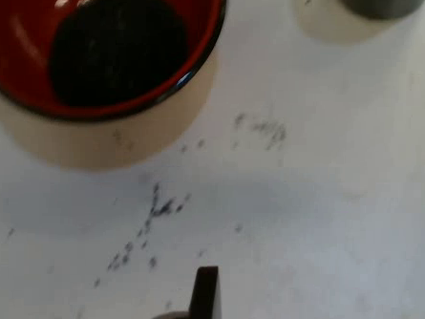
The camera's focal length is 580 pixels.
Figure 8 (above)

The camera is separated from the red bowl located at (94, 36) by 40.3 cm.
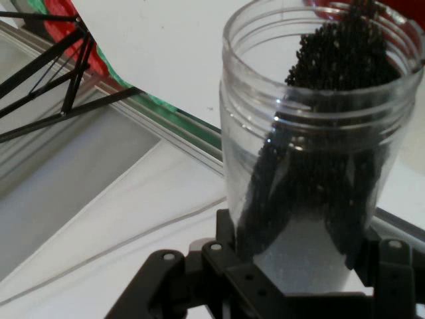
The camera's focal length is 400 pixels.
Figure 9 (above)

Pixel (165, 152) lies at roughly 89.7 cm from the camera.
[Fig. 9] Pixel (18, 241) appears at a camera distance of 87.4 cm.
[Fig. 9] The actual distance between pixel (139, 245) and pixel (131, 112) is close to 35.0 cm.
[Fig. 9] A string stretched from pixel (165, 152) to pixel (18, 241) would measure 37.0 cm.
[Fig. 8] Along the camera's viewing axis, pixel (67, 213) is 36.6 cm out.
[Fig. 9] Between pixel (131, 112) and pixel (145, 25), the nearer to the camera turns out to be pixel (145, 25).
